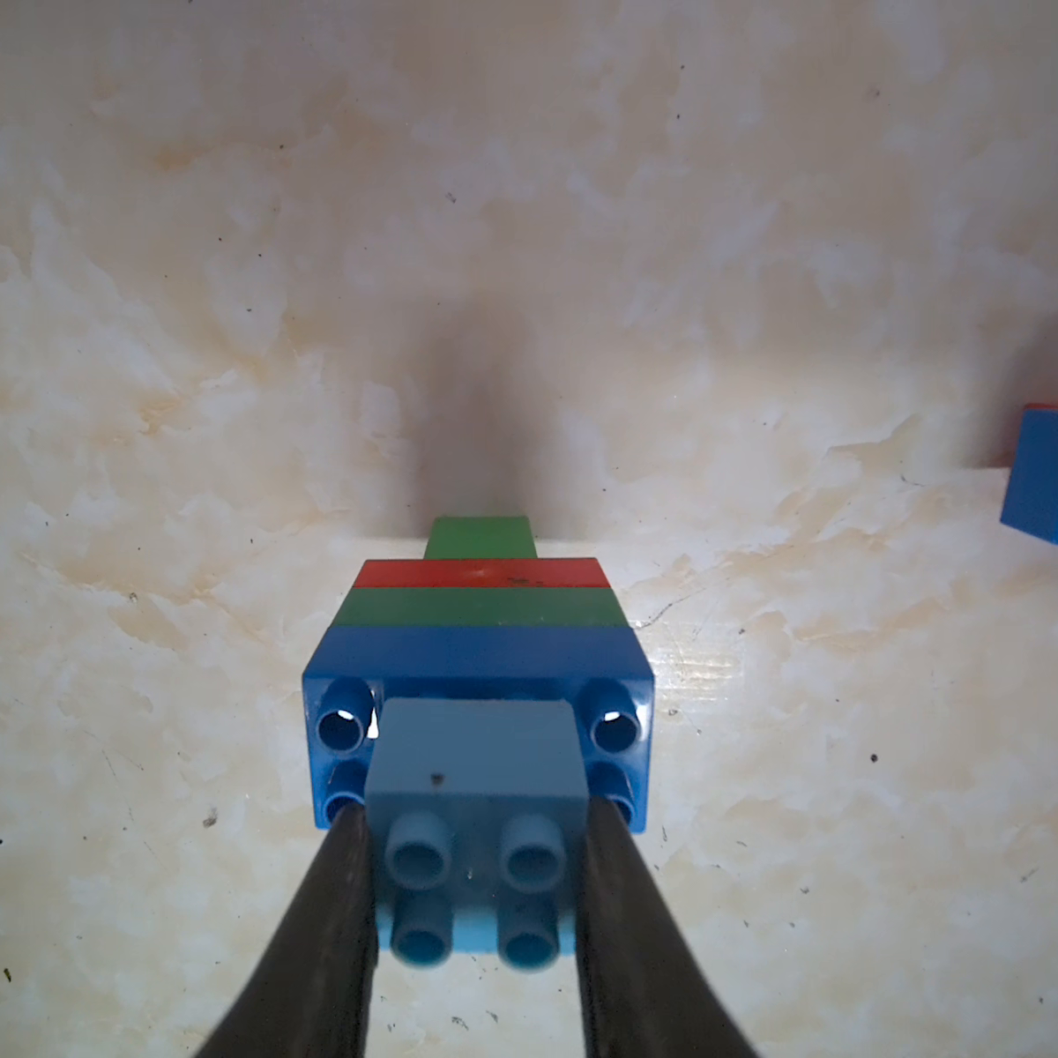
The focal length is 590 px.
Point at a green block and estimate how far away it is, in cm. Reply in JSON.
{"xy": [461, 538], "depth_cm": 18.3}
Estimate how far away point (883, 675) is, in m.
0.207
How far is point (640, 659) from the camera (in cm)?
11.5
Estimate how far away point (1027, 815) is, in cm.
21.9
